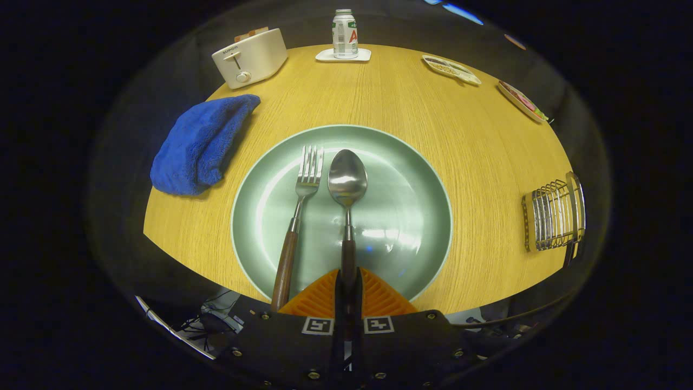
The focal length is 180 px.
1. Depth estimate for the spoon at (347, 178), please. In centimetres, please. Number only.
15.1
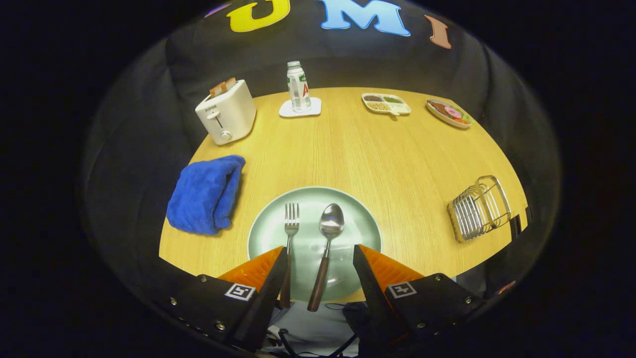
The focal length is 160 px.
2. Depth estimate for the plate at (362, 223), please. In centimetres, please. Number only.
22.1
